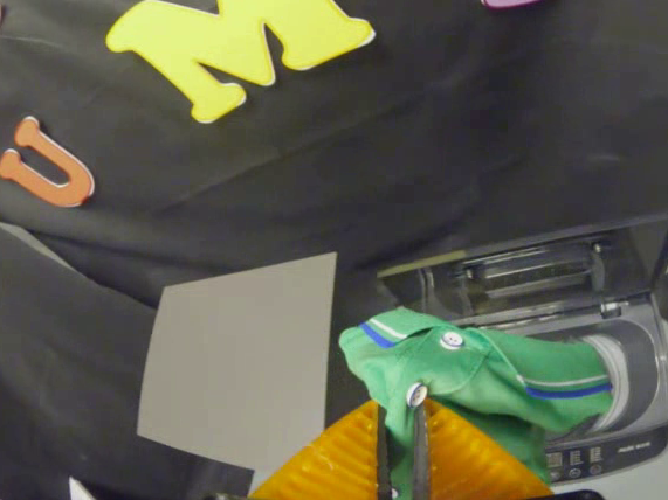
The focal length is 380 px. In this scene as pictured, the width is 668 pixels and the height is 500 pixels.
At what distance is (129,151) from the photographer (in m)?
0.713

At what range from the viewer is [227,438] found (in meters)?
0.425

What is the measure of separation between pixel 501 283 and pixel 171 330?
20.51 inches

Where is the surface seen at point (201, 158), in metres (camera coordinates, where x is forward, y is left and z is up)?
(0.749, 0.289, 0.220)

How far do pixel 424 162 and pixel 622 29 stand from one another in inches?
21.40

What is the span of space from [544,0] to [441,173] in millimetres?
510

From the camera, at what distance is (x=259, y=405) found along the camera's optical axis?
1.406 feet

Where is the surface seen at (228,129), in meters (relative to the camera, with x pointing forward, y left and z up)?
(0.678, 0.213, 0.265)

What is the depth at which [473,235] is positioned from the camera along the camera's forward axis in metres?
1.124

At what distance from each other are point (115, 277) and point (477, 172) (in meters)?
1.218

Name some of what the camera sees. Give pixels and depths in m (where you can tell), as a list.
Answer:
- green shirt (483, 379)
- washing machine (629, 402): 0.355 m
- grey panel (238, 361): 0.481 m

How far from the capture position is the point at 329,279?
47.7 centimetres

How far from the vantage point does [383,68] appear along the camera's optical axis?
563mm

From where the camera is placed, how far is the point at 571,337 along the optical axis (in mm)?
453

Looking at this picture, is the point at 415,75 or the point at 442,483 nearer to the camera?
the point at 442,483

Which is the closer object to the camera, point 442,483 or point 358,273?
point 442,483

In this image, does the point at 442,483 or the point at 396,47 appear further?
the point at 396,47

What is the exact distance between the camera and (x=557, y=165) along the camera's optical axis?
773 mm
